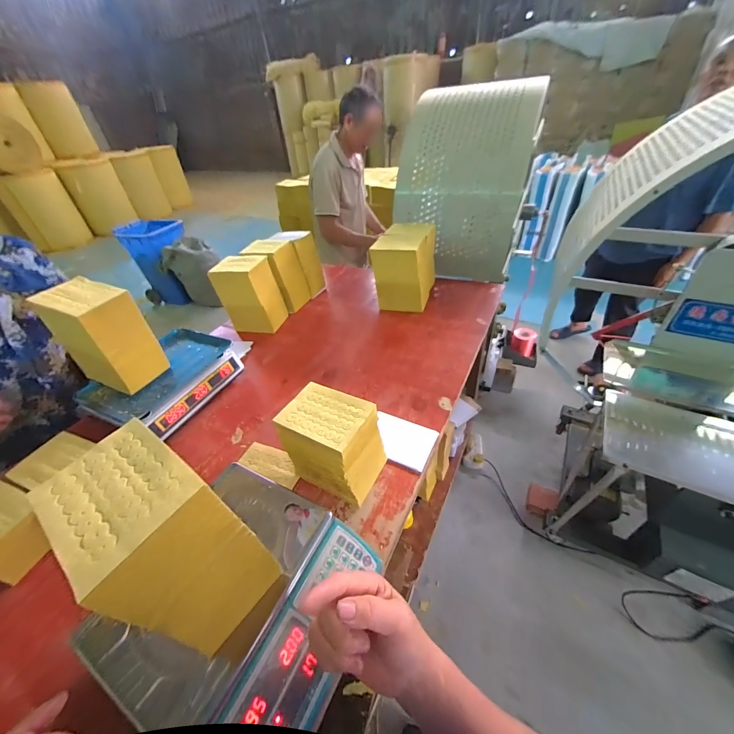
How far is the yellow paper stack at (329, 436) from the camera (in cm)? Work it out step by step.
Opposite edges: (280, 411), (384, 466)
Actual size ≈ 23.4 cm
Size in pixels = √((384 - 280)² + (466 - 411)²) = 118 px
Focal length ≈ 320 px
Depth = focal length × actual size / size in pixels = 320 × 23.4 / 118 = 63.5 cm
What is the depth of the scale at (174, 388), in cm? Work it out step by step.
Opposite edges: (108, 423), (234, 344)
Actual size ≈ 40.4 cm
Size in pixels = √((234 - 108)² + (423 - 344)²) = 149 px
Depth = focal length × actual size / size in pixels = 320 × 40.4 / 149 = 86.8 cm
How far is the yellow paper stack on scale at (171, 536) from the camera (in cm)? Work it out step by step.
Opposite edges: (63, 467), (230, 636)
Actual size ≈ 28.3 cm
Size in pixels = √((230 - 63)² + (636 - 467)²) = 238 px
Depth = focal length × actual size / size in pixels = 320 × 28.3 / 238 = 38.1 cm
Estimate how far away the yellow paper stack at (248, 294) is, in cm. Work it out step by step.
Opposite edges: (233, 256), (265, 334)
Actual size ≈ 29.0 cm
Size in pixels = √((265 - 233)² + (334 - 256)²) = 84 px
Depth = focal length × actual size / size in pixels = 320 × 29.0 / 84 = 110.5 cm
